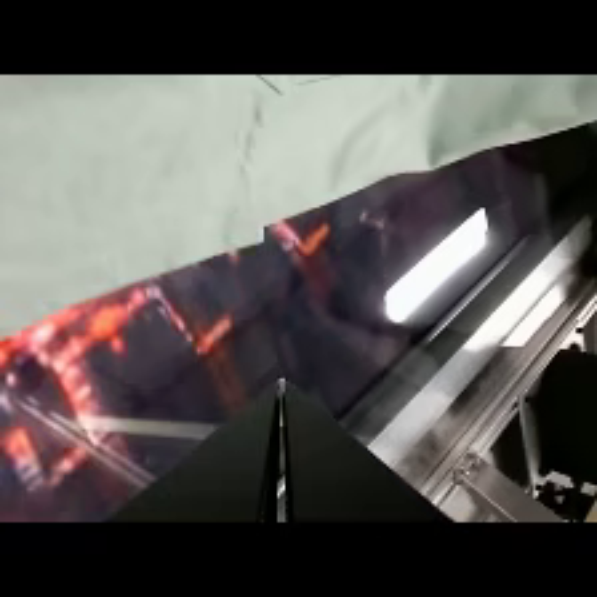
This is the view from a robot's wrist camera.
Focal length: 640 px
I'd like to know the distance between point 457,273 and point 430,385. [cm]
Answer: around 10.7 cm
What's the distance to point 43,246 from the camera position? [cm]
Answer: around 30.4 cm
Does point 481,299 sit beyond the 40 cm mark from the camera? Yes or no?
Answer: yes
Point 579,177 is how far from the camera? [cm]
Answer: around 72.4 cm
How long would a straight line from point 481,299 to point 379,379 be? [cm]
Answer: around 16.0 cm
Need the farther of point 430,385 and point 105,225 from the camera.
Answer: point 430,385
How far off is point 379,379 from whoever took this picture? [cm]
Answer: around 53.7 cm
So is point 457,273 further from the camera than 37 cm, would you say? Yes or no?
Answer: yes
